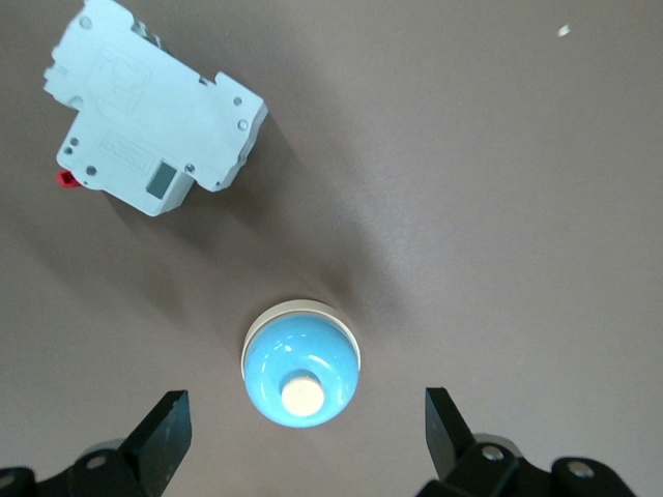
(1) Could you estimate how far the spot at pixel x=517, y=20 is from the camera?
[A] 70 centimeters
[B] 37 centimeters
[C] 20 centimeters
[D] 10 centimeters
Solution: C
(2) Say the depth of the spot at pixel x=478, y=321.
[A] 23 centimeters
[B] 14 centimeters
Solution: A
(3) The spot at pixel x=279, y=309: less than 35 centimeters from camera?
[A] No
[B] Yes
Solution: B
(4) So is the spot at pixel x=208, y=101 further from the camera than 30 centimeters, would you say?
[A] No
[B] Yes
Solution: A
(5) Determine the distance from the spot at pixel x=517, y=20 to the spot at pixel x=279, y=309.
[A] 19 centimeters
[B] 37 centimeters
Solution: A
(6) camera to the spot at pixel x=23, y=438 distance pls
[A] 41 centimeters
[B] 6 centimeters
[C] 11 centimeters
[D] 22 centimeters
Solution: D
